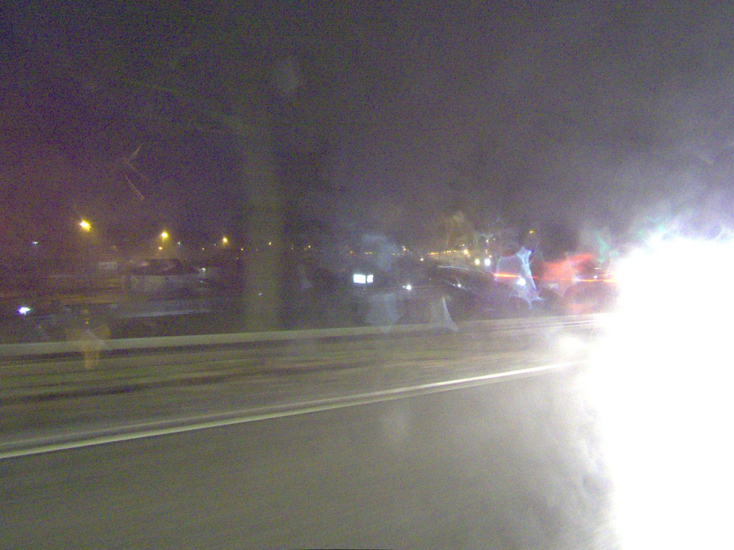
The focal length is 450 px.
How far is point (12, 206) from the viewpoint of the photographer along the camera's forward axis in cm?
1084

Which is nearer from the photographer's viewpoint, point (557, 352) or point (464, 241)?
point (557, 352)

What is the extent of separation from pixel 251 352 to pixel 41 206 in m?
9.34

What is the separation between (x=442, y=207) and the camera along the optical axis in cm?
1833

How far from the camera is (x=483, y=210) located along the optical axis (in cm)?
1798

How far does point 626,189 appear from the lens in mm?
12762

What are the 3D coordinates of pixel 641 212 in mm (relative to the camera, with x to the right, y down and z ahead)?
(7476, -1642, 12730)

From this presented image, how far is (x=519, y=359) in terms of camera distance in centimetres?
793

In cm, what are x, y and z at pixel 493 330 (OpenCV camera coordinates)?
(218, 92, 794)

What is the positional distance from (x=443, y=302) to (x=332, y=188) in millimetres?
6019

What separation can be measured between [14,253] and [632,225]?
50.5ft

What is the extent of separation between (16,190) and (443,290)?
11709 mm

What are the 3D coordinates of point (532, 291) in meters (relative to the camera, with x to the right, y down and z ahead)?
(6.21, 0.61, 17.29)

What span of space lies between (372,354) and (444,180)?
1090cm

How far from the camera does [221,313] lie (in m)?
9.66

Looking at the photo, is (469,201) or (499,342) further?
(469,201)

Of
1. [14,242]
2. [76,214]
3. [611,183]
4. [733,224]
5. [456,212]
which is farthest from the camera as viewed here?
[733,224]

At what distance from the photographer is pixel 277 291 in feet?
33.4

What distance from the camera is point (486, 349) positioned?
28.9 feet

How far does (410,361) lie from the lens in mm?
7290

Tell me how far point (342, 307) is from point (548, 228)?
1463 centimetres

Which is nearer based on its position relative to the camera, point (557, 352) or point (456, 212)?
point (557, 352)

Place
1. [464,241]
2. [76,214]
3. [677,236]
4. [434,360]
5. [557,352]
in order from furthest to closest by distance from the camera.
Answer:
[677,236], [464,241], [76,214], [557,352], [434,360]
